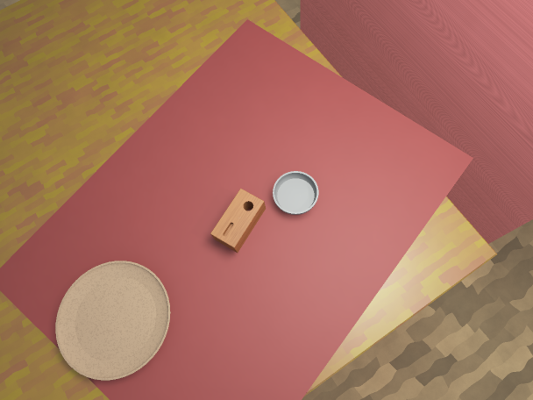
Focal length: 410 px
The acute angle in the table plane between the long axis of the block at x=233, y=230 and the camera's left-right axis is 59 deg.
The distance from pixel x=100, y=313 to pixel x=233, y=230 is 20.6 cm.
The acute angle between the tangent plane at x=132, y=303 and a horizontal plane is 0 deg.
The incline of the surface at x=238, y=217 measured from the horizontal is 0 deg.
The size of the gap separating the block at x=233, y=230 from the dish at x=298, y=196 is 1.4 cm.
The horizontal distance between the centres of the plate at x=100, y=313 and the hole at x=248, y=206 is 22.5 cm.
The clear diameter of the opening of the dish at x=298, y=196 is 5.9 cm.
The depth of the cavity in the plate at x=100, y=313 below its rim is 0.8 cm.
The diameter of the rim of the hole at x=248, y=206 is 1.4 cm.
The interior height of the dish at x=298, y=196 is 1.3 cm.
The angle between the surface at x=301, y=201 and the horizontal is 0 deg.
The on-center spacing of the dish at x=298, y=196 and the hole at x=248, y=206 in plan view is 6.8 cm.
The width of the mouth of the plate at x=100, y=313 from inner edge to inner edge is 14.4 cm.
